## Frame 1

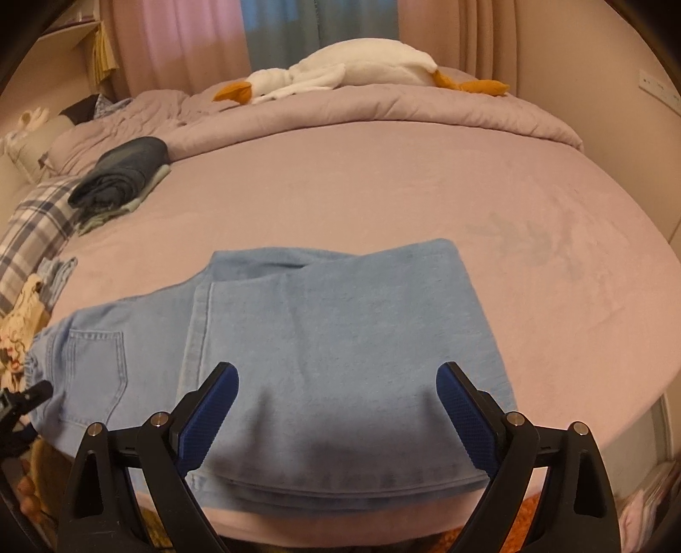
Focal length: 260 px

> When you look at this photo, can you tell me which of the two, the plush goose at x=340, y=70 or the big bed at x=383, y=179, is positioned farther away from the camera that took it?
The plush goose
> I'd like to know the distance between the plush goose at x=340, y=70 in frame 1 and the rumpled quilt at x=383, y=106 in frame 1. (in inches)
8.8 in
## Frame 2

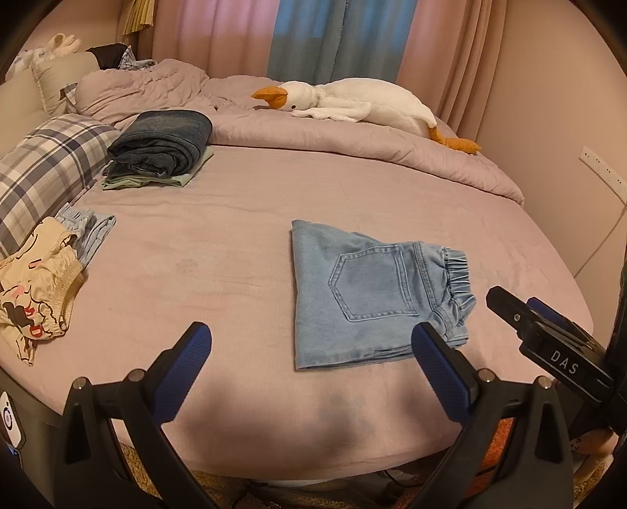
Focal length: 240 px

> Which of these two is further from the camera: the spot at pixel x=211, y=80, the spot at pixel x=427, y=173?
The spot at pixel x=211, y=80
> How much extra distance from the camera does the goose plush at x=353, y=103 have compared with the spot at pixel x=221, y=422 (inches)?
21.2 in
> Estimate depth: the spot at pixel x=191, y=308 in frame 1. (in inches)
8.1 in
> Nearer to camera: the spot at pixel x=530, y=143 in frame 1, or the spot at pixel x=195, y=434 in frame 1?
The spot at pixel x=195, y=434 in frame 1
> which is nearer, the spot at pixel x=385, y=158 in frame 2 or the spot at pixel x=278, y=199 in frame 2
The spot at pixel x=278, y=199 in frame 2
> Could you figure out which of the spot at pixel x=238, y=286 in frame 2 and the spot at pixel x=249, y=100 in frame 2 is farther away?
The spot at pixel x=249, y=100 in frame 2
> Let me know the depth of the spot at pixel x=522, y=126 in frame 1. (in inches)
18.7 in
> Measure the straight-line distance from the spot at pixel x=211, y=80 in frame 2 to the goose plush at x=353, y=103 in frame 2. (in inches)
30.9 in
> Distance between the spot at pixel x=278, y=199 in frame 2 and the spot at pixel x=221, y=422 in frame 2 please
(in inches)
14.8 in
